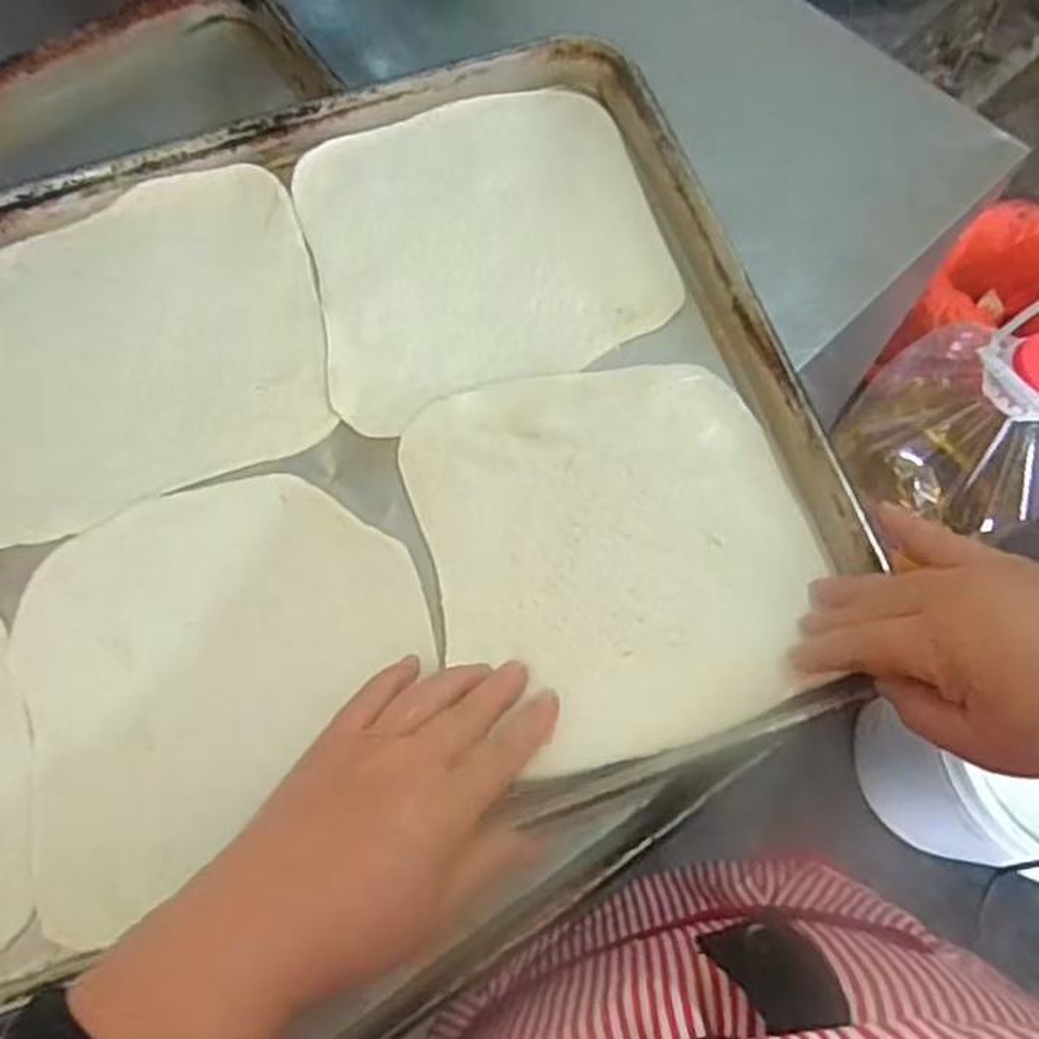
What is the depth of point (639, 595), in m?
0.411
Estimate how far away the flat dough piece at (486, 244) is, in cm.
47.5
